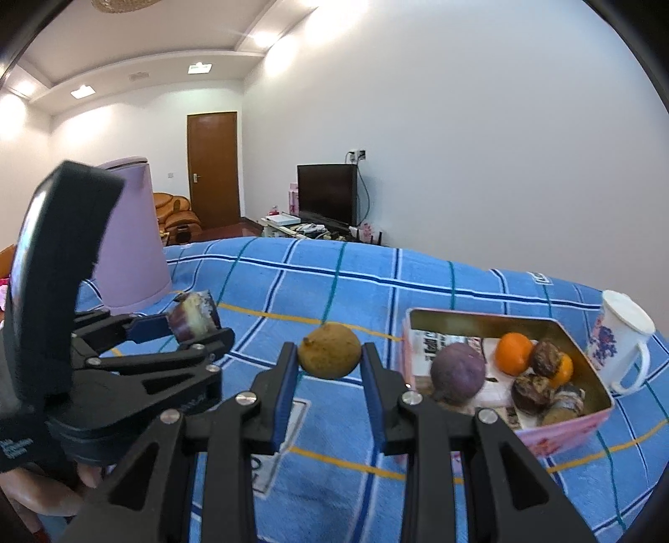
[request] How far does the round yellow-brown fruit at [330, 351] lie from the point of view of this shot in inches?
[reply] 4.2 inches
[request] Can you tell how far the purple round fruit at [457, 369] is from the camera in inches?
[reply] 6.7 inches
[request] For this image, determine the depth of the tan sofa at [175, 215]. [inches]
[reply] 120.2 inches
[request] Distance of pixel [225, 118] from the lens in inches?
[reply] 136.7 inches
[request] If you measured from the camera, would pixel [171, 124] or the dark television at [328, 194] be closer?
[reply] The dark television at [328, 194]
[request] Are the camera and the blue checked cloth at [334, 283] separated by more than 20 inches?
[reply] No
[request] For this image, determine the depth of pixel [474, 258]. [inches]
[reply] 46.3 inches
